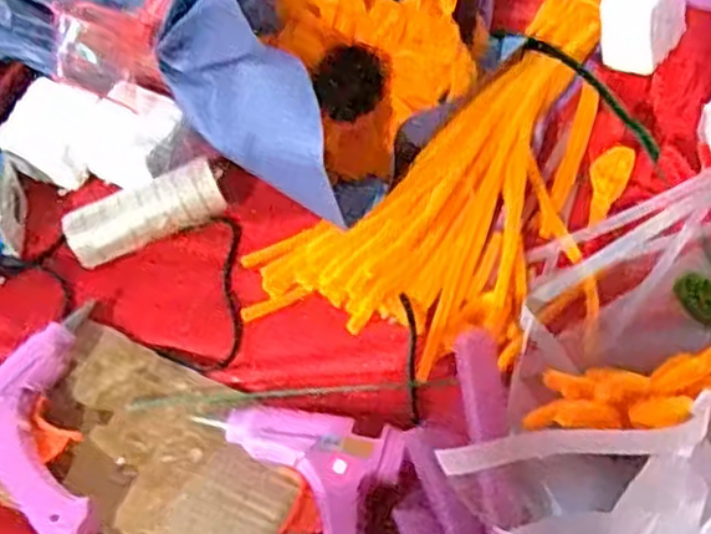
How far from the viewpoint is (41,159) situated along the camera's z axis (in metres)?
0.61

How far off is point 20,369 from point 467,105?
310mm

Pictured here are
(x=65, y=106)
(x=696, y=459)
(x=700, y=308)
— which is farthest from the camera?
(x=65, y=106)

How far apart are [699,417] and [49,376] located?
0.36 m

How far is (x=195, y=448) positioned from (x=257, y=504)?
0.05 metres

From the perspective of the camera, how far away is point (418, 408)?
49.4cm

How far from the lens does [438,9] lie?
1.744 ft

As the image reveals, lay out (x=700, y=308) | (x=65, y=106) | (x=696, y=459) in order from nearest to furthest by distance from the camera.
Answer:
1. (x=696, y=459)
2. (x=700, y=308)
3. (x=65, y=106)

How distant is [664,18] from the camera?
61.5 cm

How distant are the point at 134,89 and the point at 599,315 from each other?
34.1 cm

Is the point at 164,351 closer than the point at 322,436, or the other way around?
the point at 322,436

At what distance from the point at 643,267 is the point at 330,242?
18.5 centimetres

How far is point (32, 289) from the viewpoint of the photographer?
581 millimetres

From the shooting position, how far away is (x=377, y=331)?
523 mm

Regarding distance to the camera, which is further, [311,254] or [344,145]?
[344,145]

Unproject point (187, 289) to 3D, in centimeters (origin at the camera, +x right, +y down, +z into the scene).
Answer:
(-10.4, 1.4, 56.2)

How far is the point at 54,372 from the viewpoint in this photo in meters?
0.52

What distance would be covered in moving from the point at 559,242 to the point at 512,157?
0.203 feet

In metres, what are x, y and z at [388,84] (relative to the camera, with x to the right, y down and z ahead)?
(0.022, -0.117, 0.567)

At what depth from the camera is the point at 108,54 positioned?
592 millimetres

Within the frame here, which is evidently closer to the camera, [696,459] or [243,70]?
[696,459]

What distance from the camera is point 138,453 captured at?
50.1 cm

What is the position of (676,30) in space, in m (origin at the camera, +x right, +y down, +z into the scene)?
(0.234, -0.172, 0.629)
